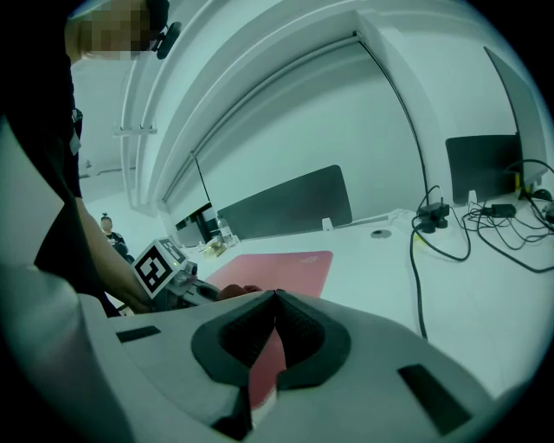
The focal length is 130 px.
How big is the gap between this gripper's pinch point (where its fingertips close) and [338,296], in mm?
185

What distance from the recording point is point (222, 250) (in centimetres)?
77.1

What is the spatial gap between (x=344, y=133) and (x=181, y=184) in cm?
205.4

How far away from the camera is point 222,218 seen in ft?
2.63

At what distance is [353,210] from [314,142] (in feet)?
1.50

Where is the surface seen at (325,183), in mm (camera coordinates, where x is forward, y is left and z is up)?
(477, -189, 158)

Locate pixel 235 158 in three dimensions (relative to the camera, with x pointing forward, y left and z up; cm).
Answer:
(99.4, 34.2, 54.7)

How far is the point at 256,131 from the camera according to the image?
2.683 ft

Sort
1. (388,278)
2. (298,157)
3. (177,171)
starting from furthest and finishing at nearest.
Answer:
(177,171) > (298,157) > (388,278)

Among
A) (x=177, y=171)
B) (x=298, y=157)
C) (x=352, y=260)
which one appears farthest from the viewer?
(x=177, y=171)

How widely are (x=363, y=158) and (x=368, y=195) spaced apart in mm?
202

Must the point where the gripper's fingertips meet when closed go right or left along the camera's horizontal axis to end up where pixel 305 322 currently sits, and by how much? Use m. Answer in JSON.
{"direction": "right", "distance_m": 0.024}

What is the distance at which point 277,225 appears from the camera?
66.2 cm

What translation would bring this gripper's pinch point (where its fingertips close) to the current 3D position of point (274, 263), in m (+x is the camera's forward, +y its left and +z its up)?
(0.323, -0.002, -0.078)

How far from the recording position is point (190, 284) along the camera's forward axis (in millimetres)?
194

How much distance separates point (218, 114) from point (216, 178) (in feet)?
1.93

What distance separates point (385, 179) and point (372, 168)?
0.299 feet

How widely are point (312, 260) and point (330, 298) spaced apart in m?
0.15

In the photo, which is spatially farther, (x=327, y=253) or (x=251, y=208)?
(x=251, y=208)

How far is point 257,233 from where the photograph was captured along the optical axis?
0.75 meters

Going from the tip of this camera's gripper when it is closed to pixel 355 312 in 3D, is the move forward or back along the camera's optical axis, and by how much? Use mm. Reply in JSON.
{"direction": "back", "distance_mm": 45}

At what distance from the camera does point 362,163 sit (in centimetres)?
58.6

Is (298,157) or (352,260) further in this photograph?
(298,157)

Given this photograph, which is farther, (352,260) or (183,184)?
(183,184)

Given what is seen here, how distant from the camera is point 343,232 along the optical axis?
1.542 ft

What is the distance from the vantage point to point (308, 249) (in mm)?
441

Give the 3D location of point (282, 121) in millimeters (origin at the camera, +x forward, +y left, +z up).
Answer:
(709, -41, 659)
